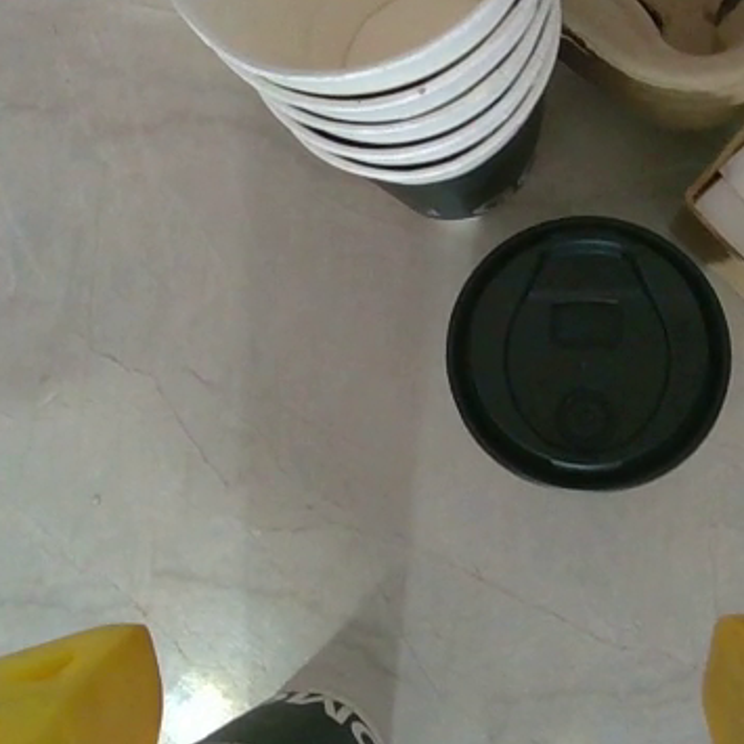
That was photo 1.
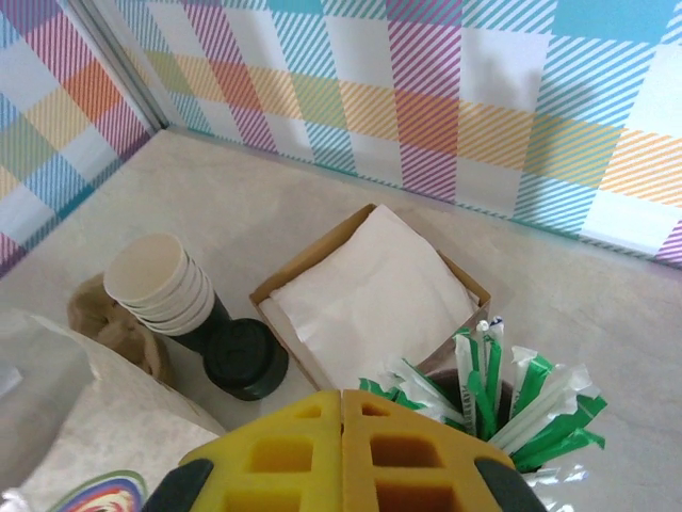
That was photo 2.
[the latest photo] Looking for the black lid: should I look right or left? Left.
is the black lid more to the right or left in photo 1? Right.
